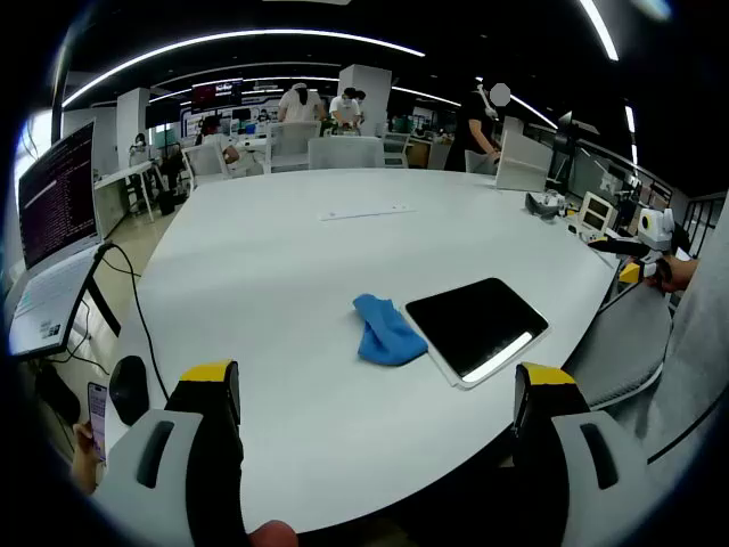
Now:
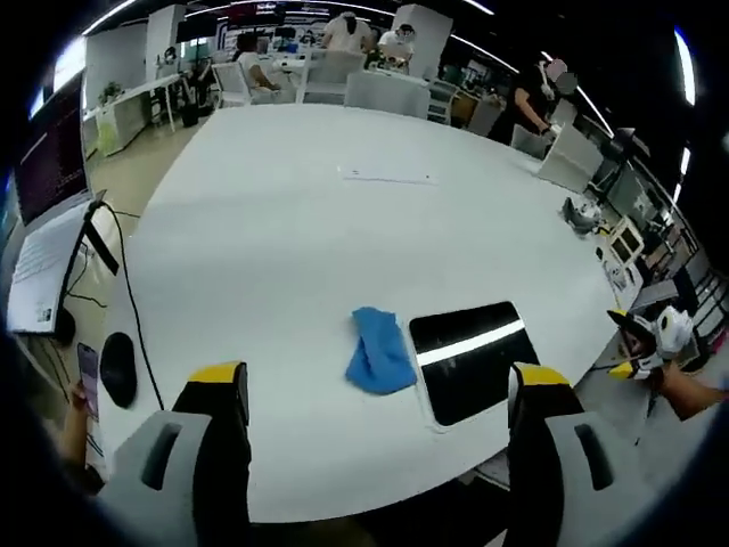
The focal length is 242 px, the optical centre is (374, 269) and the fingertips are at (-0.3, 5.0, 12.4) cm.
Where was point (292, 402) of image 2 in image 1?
[310, 388]
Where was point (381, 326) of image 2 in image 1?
[382, 310]
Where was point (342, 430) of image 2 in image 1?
[366, 404]
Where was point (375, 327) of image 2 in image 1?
[377, 311]
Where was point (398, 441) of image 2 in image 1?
[427, 405]
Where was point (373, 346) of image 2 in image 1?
[379, 325]
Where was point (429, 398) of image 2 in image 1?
[446, 361]
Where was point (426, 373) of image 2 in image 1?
[435, 342]
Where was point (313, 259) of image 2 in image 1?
[308, 276]
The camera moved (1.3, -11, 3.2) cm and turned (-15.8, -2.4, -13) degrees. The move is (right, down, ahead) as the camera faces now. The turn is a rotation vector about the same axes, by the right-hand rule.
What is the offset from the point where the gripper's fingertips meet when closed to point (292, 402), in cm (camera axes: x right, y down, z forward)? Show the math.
Match in image 1: (310, 388)
Lens distortion: too large to triangulate
Depth ≈ 23.6 cm
Right of the camera ≈ -9.4 cm
Down from the camera ≈ 15.3 cm
From the fingertips = (right, down, depth) - fingertips = (-9.4, 15.3, 23.6) - (-0.3, 5.0, 12.4) = (-9.1, 10.3, 11.2) cm
Would closing now pinch that exact spot? no
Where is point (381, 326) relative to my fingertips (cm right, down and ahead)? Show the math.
Match in image 1: (382, 310)
Lens distortion: small
Without the rotation = (382, 310) rotated by (15.8, 2.4, 13) degrees = (390, 245)
Parallax in y = 245 - 326 = -81 px
Pixels from centre = 245 - 269 = -24 px
Depth = (focal length * move down - pixels from centre * move ahead) / parallax = (242 * (-11) - (-24) * 3.2) / (-81) = (-2662 - (-76.8)) / (-81) = -2585.2 / (-81) = 31.9 cm
Right of the camera = (x - centre x) * depth / focal length = (381 - 374) * 31.9 / 242 = 0.9 cm
Down from the camera = (y - centre y) * depth / focal length = (326 - 269) * 31.9 / 242 = 7.5 cm
From the fingertips = (right, down, depth) - fingertips = (0.9, 7.5, 31.9) - (-0.3, 5.0, 12.4) = (1.2, 2.5, 19.5) cm
Would closing now pinch that exact spot? no
